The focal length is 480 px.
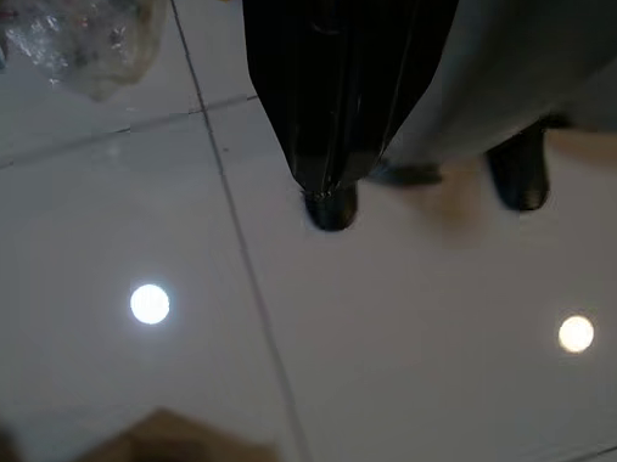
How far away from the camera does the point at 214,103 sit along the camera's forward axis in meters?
0.63

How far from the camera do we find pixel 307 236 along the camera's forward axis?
638 millimetres

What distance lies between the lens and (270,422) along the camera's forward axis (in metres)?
0.62

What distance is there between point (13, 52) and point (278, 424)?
0.59 metres

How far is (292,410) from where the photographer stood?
62.5 centimetres

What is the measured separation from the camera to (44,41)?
579 millimetres

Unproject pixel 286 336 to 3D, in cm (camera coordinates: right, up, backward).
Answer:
(-2.9, -13.8, -63.0)

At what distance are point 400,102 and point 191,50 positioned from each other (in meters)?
0.60

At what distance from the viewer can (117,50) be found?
60.3cm

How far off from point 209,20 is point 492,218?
1.487ft

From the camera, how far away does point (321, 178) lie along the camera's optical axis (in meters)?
0.09

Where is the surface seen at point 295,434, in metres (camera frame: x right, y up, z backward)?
(-0.018, -0.266, -0.623)

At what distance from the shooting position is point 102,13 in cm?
58.3

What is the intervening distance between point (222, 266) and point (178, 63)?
26.8cm

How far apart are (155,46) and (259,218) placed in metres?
0.26

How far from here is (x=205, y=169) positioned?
2.056 feet

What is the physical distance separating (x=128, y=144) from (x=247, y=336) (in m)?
0.29

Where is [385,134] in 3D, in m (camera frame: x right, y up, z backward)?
(0.013, 0.017, -0.083)
